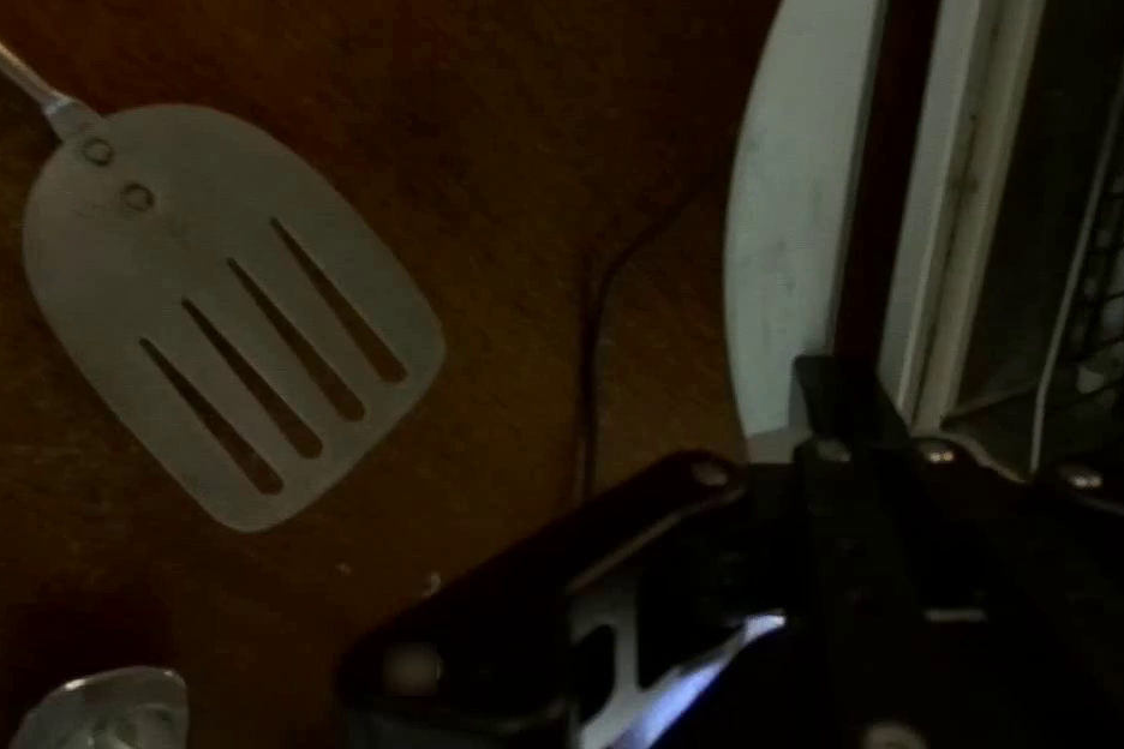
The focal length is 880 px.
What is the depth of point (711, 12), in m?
0.258
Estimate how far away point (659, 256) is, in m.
0.281
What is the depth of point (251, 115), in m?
0.197
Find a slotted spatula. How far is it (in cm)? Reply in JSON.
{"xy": [168, 258], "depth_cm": 18.7}
